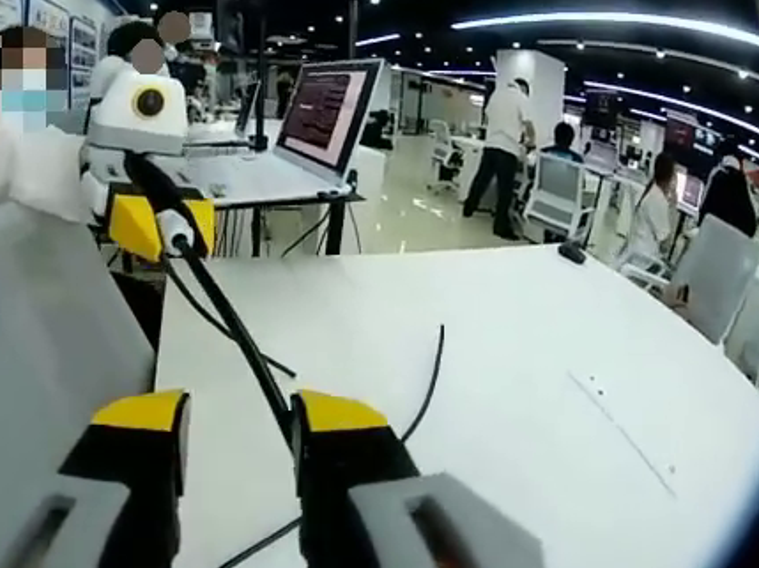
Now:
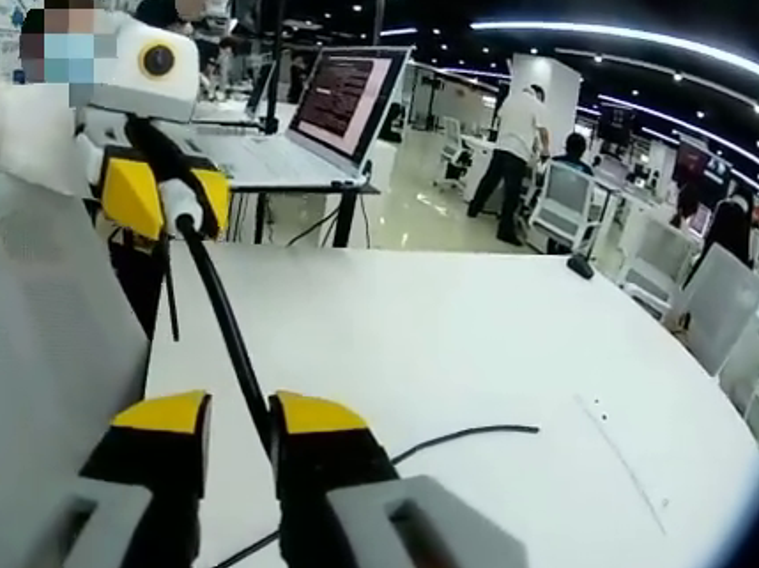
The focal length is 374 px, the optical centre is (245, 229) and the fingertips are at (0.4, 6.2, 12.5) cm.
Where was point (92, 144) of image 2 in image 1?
[97, 181]
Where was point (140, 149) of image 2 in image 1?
[139, 184]
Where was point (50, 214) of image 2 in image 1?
[58, 239]
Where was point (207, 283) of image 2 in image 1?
[213, 296]
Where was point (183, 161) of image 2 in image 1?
[175, 193]
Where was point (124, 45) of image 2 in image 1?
[119, 90]
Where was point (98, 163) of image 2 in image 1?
[103, 198]
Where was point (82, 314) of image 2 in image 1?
[92, 328]
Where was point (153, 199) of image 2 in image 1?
[151, 227]
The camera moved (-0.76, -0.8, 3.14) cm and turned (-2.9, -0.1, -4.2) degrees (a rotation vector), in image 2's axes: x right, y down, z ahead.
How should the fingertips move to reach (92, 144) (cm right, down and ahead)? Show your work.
Same point in image 1: (97, 181)
Lens distortion: small
With the camera's turn undone = (97, 181) rotated by (2.9, 0.1, 4.2) degrees = (101, 151)
Parallax in x = 101 - 92 = 9 px, too small to triangulate
Depth ~ 18.1 cm
Right of the camera ~ -8.0 cm
Down from the camera ~ -4.5 cm
From the fingertips = (right, down, depth) - fingertips = (-8.0, -4.5, 18.1) - (0.4, 6.2, 12.5) = (-8.4, -10.7, 5.6) cm
Would closing now pinch that exact spot? no
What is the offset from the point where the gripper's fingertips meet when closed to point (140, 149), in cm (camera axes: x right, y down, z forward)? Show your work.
Same point in image 1: (139, 184)
Lens distortion: small
With the camera's turn undone = (139, 184) rotated by (2.9, 0.1, 4.2) degrees = (143, 157)
Parallax in y = 157 - 149 = 8 px, too small to triangulate
Depth ~ 20.7 cm
Right of the camera ~ -6.0 cm
Down from the camera ~ -4.6 cm
From the fingertips = (right, down, depth) - fingertips = (-6.0, -4.6, 20.7) - (0.4, 6.2, 12.5) = (-6.4, -10.8, 8.2) cm
Would closing now pinch that exact spot? no
